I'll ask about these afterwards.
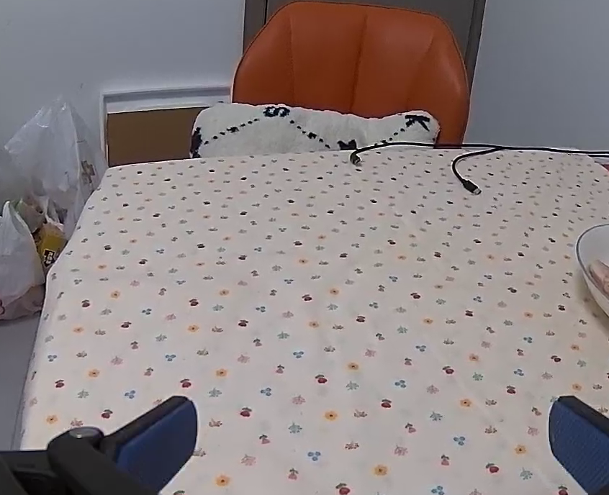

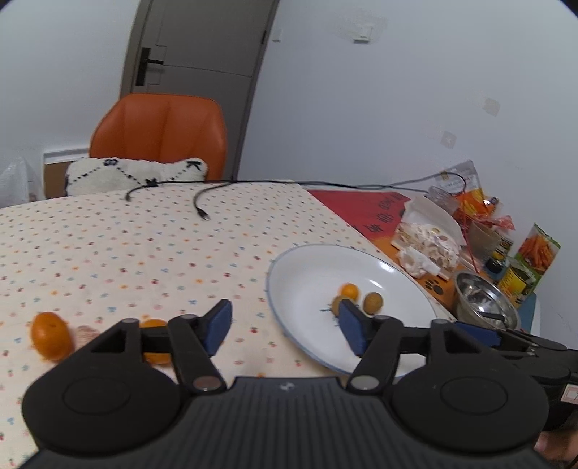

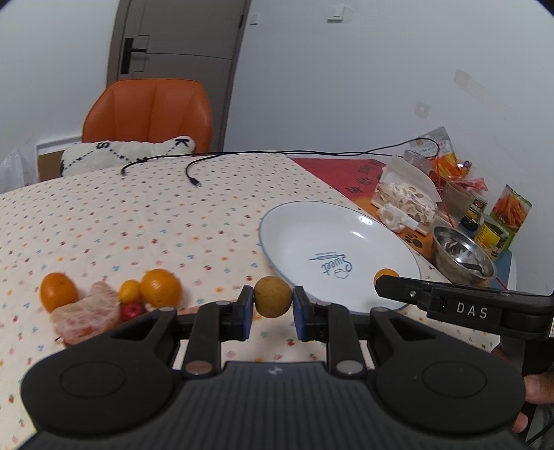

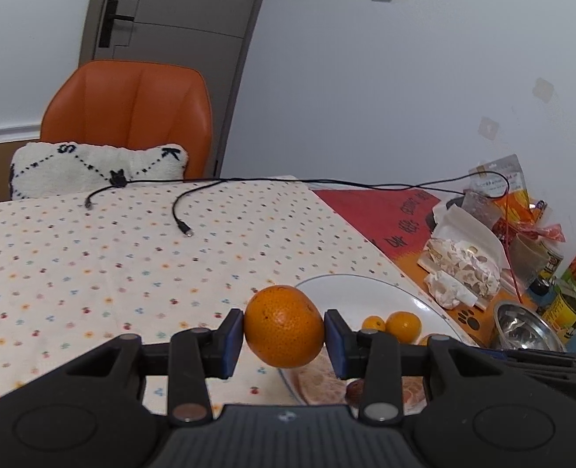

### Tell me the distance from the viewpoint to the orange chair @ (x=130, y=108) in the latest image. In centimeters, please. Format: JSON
{"value_cm": 76.0}

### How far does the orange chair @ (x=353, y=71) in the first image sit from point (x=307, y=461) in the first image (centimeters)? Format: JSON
{"value_cm": 94.3}

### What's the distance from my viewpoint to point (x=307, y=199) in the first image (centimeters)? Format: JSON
{"value_cm": 57.3}

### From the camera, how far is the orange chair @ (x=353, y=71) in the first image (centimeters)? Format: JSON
{"value_cm": 108.4}

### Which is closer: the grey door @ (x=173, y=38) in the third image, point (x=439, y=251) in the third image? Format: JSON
{"value": "point (x=439, y=251) in the third image"}

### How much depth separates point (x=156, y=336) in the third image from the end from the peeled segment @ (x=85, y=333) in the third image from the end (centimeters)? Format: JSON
{"value_cm": 8.7}

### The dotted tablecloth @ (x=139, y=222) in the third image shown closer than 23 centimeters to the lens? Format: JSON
{"value": false}

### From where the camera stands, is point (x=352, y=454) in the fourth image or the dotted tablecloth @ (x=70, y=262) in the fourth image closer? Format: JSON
{"value": "point (x=352, y=454) in the fourth image"}

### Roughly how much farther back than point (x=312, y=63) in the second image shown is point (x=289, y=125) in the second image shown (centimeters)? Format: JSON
{"value_cm": 21.2}

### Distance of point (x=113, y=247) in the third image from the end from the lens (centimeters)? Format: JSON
{"value_cm": 29.8}

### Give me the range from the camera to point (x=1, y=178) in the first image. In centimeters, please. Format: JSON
{"value_cm": 149.7}

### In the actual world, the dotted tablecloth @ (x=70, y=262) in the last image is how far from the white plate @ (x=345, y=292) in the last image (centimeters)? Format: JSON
{"value_cm": 30.1}

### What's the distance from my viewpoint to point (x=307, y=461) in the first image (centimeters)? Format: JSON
{"value_cm": 28.6}

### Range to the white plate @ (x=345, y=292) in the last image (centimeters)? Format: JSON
{"value_cm": 33.9}

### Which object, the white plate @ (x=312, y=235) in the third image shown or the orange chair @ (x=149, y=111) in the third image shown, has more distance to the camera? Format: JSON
{"value": "orange chair"}

